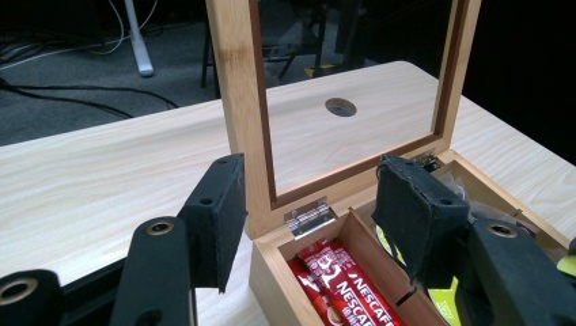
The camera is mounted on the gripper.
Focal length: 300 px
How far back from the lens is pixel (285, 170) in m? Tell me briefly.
Its depth is about 0.20 m.
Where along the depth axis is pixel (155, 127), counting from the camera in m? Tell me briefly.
About 0.37 m from the camera.
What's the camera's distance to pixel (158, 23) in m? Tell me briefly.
Somewhere near 1.97 m.
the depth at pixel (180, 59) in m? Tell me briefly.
It's about 1.70 m away.
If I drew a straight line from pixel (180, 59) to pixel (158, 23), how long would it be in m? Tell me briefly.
Roughly 0.50 m.
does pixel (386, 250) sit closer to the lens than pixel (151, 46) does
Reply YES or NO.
YES
